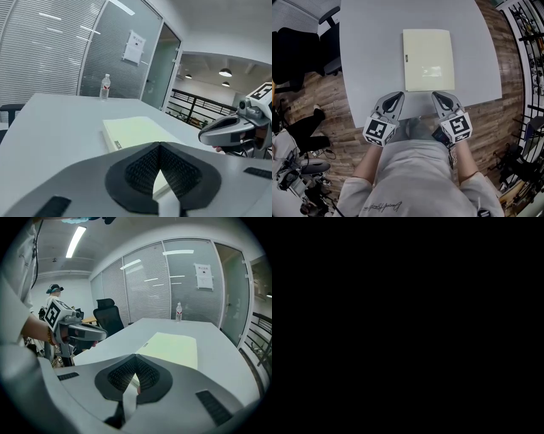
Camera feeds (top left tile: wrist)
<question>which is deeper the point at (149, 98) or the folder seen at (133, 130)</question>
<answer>The point at (149, 98).</answer>
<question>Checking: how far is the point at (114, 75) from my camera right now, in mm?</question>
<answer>About 1408 mm.</answer>
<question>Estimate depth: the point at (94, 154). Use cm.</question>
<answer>About 29.4 cm.</answer>
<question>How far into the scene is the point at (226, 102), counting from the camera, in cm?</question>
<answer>About 328.3 cm.</answer>
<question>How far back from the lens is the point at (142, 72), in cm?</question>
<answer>About 166.6 cm.</answer>
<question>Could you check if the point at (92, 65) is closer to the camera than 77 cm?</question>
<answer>No.</answer>
